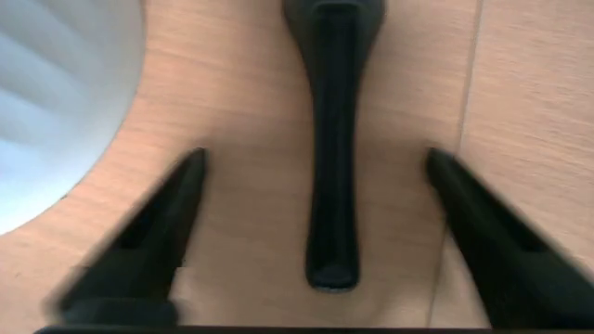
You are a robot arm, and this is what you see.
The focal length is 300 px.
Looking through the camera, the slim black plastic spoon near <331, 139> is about 0.14 meters away.
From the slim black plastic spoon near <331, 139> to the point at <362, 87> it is 0.03 meters.
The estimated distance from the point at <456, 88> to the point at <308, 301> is 0.12 meters.
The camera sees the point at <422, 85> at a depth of 0.14 meters.
